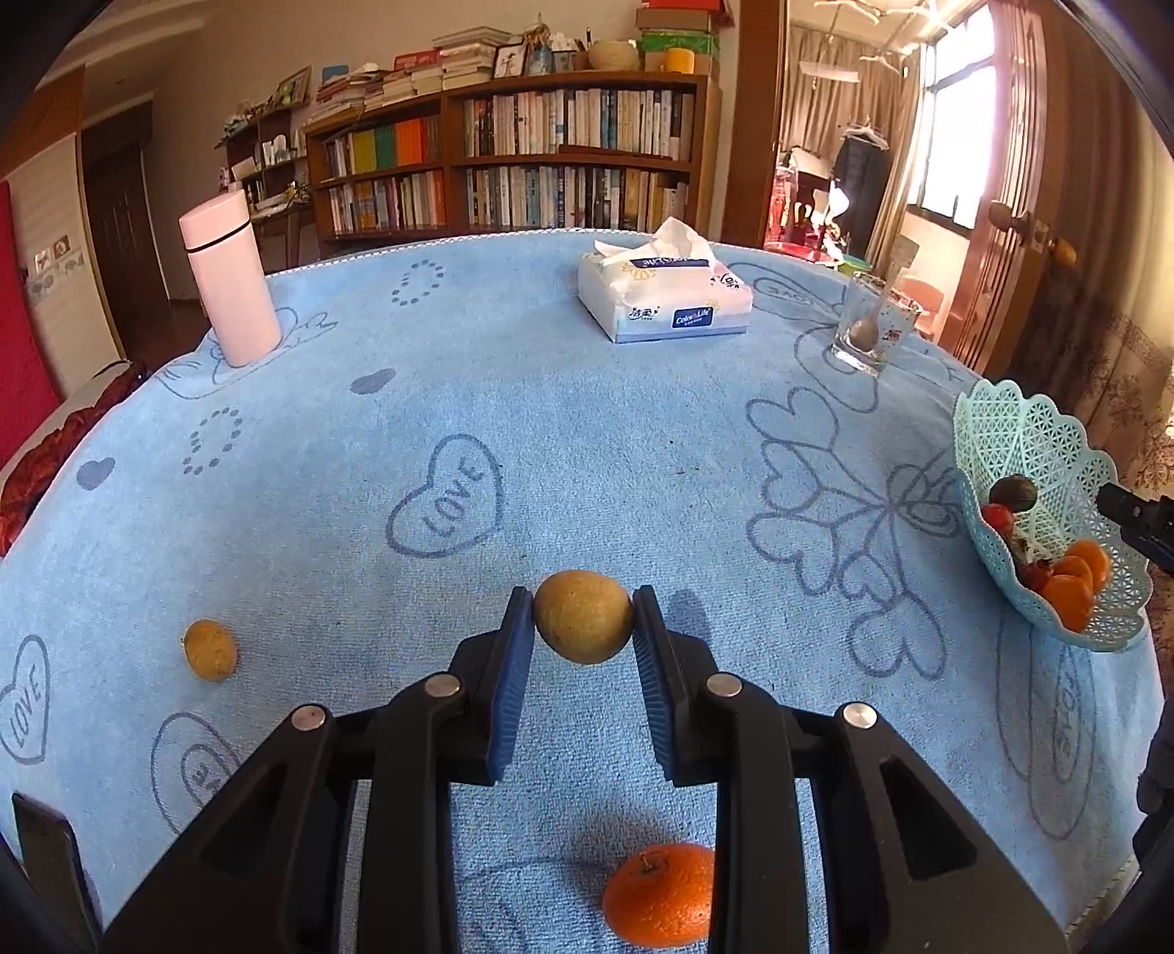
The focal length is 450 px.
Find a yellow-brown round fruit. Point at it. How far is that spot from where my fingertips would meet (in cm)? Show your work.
Where the fingertips would meet: pixel (581, 601), depth ~ 13.1 cm
Yellow-brown round fruit: pixel (584, 616), depth ~ 11.0 cm
Ahead = object depth - fingertip depth = 11.0 - 13.1 = -2.1 cm
Right of the fingertips ~ 0.1 cm
Down from the fingertips ~ -0.2 cm
Total distance = sqrt(ahead**2 + right**2 + down**2) = sqrt((-2.1)**2 + 0.1**2 + (-0.2)**2) = 2.1 cm
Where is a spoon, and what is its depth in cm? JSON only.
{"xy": [869, 332], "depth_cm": 31.5}
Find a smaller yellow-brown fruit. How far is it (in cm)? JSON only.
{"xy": [210, 650], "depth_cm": 13.0}
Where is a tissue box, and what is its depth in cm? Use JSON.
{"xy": [662, 303], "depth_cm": 31.1}
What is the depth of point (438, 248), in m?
0.416
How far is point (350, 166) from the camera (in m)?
1.352
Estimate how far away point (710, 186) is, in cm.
105.8
